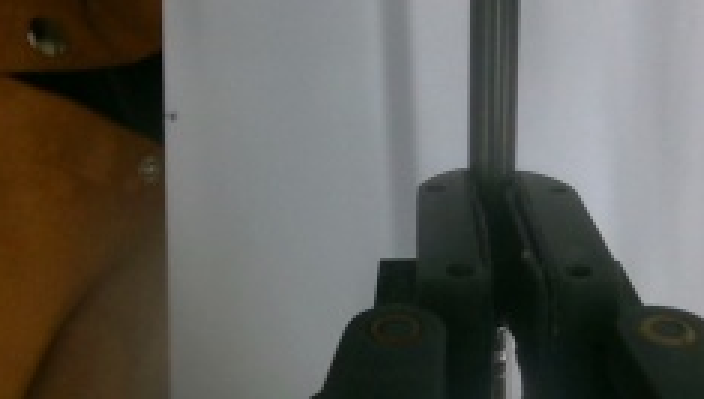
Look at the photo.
Measured from the camera, point <441, 238> is 8cm away.
Between point <444, 160> and point <531, 349>, the nearer to the camera turns out to be point <531, 349>.
Point <555, 28> appears at a camera distance of 16cm.
The distance between the lens and point <292, 22> is 18cm.
Seen from the camera, point <603, 61> lies at a depth of 16cm.
The distance from the camera to point <196, 70> is 18cm.
